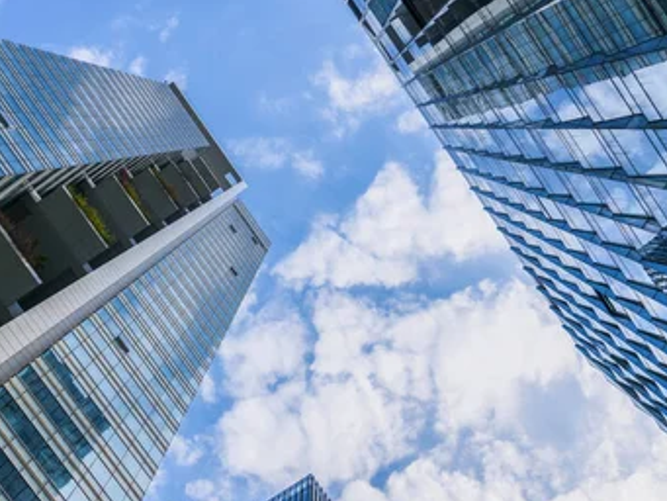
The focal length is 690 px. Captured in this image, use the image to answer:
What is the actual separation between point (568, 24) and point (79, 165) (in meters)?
29.4

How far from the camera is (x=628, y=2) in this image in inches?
717

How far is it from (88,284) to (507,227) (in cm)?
3491

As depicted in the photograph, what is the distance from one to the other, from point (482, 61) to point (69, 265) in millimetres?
26221

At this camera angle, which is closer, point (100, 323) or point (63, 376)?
point (63, 376)

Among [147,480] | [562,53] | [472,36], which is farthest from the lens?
[147,480]

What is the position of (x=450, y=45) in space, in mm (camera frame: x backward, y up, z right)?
(-43074, 12704, 7233)

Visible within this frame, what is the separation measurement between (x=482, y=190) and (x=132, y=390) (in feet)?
108

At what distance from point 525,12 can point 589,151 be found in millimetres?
6301

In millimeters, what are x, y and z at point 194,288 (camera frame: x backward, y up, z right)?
(-75535, -4163, -15319)

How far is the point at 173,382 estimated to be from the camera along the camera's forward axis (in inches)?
2255

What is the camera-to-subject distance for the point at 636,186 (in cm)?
2395

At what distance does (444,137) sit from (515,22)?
3127cm

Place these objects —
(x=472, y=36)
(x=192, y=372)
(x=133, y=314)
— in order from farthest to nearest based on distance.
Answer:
(x=192, y=372)
(x=133, y=314)
(x=472, y=36)

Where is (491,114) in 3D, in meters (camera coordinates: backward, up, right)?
(-40.49, 7.91, 9.14)

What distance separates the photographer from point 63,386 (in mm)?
37928

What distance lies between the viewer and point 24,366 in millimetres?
34683

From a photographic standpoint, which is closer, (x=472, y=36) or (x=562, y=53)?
(x=562, y=53)

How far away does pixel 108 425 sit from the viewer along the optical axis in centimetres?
4202

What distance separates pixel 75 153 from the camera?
41721mm

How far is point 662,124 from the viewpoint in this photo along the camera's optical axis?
19450 millimetres

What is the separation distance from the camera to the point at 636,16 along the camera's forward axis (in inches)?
717

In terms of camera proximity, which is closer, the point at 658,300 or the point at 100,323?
the point at 658,300
